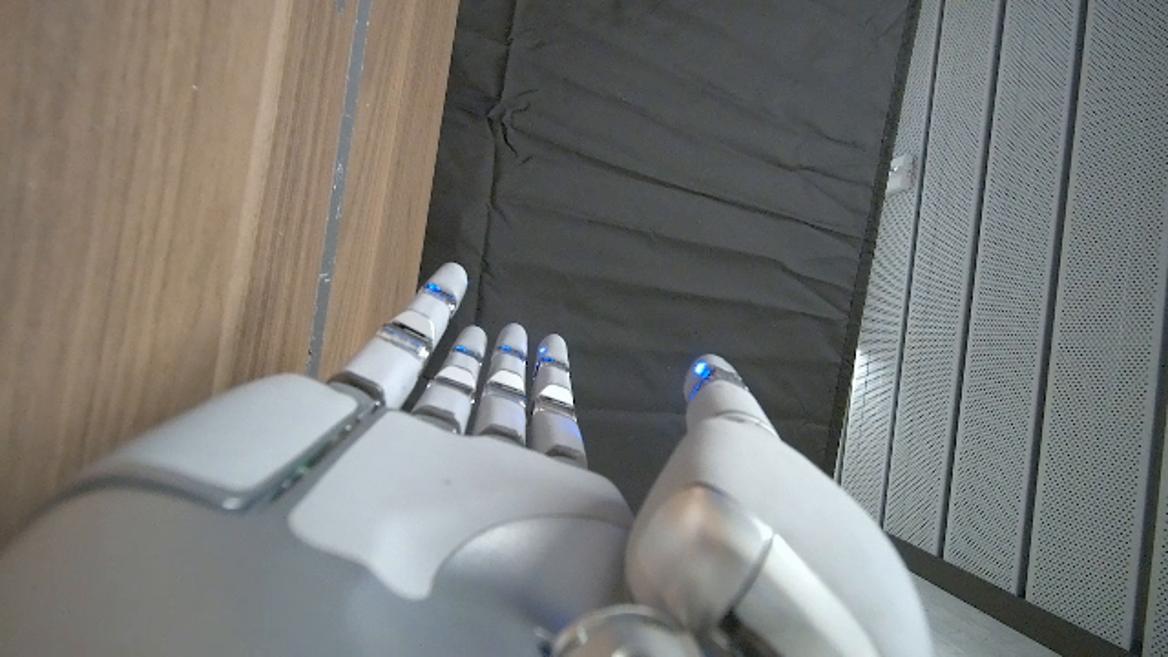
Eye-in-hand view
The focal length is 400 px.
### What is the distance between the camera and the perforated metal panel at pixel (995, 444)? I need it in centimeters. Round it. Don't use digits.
one hundred fourteen centimetres

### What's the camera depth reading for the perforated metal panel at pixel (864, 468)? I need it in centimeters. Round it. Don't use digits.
one hundred forty-nine centimetres

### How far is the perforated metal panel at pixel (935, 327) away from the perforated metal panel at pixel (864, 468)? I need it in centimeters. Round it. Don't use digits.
fifty-two centimetres

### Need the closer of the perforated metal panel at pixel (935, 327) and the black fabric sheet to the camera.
the black fabric sheet

